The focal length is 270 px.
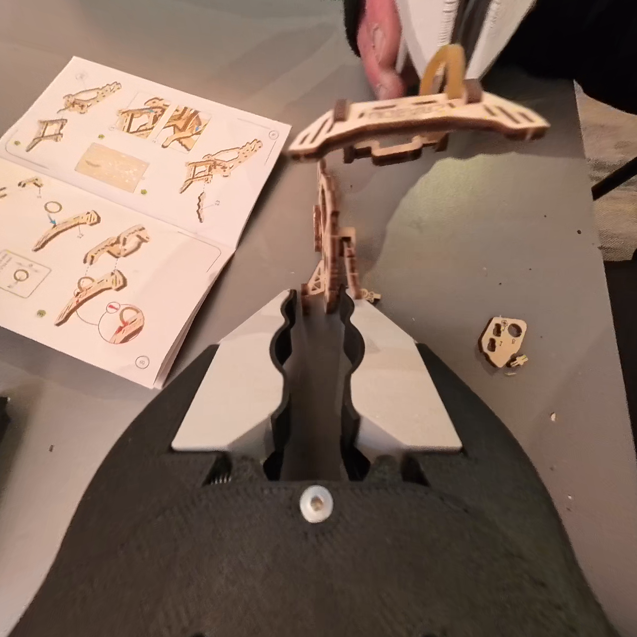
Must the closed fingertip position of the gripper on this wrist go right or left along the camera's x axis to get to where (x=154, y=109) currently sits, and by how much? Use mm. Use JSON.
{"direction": "left", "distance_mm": 108}

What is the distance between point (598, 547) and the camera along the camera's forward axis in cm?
13.3

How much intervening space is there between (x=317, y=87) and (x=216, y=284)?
165mm

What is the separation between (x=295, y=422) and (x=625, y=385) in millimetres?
195

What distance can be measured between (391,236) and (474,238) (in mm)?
54

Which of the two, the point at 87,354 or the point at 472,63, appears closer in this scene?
the point at 472,63

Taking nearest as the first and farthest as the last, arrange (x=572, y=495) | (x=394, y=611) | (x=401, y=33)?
(x=394, y=611) → (x=401, y=33) → (x=572, y=495)

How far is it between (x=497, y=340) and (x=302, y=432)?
12.0cm

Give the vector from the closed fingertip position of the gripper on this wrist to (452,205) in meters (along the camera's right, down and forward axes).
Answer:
(0.088, -0.059, 0.025)

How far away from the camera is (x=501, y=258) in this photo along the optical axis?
0.17m

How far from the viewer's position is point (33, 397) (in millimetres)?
136

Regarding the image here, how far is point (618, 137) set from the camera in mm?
1125

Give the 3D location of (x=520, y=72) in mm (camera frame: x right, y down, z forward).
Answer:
(157, -191, 207)

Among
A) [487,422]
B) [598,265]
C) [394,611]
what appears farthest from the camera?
[598,265]

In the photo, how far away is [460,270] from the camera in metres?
0.17

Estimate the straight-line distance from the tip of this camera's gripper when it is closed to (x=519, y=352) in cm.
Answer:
12.1

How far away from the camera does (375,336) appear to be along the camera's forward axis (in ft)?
0.32

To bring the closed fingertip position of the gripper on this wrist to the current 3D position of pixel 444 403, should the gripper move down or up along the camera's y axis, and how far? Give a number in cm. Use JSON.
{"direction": "down", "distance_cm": 3.9}

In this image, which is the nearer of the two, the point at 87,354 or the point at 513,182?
the point at 87,354

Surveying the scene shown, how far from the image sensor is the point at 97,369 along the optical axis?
0.14 meters

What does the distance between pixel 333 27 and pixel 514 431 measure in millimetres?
311

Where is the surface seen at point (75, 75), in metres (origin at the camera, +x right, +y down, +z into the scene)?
(-0.165, -0.166, 0.182)

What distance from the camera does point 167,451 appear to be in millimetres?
62

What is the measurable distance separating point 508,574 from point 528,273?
0.17 metres

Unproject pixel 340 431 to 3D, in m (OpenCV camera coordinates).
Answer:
(0.012, 0.059, 0.140)

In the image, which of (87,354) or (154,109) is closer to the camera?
(87,354)

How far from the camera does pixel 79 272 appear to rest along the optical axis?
0.465ft
